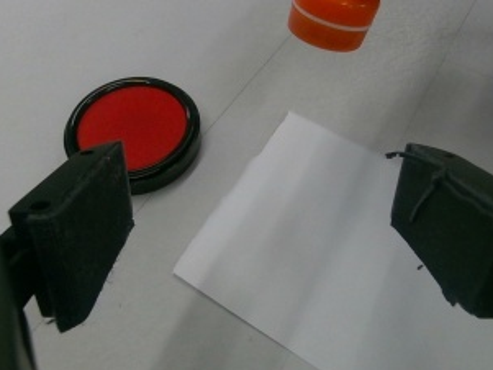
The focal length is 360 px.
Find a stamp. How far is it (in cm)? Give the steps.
Location: (334, 22)
Edges: (289, 26), (369, 26)
Size in pixels = 369 - 289 = 80 px
Actual size ≈ 2.4 cm
Distance = focal length × actual size / size in pixels = 360 × 2.4 / 80 = 10.8 cm
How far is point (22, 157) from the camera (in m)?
0.186
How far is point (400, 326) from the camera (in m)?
0.145
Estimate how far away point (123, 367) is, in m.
0.138
